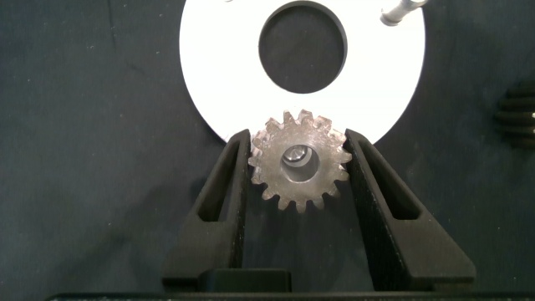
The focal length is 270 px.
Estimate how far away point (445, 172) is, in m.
0.168
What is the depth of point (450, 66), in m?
0.159
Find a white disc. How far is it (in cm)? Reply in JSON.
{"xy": [238, 99], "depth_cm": 15.4}
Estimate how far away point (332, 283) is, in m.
0.177
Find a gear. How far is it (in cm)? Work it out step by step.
Pixel: (299, 155)
Opposite edges: (293, 200), (308, 111)
Size in the image = √((308 − 293)² + (200 − 111)²) = 90 px
Actual size ≈ 3.7 cm
Distance = focal length × actual size / size in the image = 270 × 3.7 / 90 = 11.1 cm
